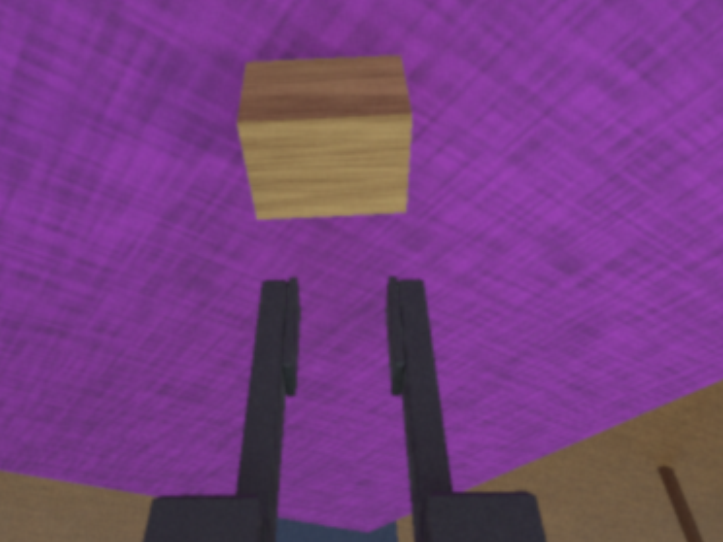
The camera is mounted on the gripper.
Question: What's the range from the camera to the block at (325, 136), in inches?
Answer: 5.1 in

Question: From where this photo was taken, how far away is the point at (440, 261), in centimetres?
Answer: 21.0 cm

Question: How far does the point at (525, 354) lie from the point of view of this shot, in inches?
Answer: 10.5 in

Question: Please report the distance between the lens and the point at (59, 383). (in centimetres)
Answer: 26.6 cm

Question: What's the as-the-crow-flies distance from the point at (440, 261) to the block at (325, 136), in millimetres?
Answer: 92 mm

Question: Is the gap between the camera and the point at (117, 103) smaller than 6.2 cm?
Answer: no

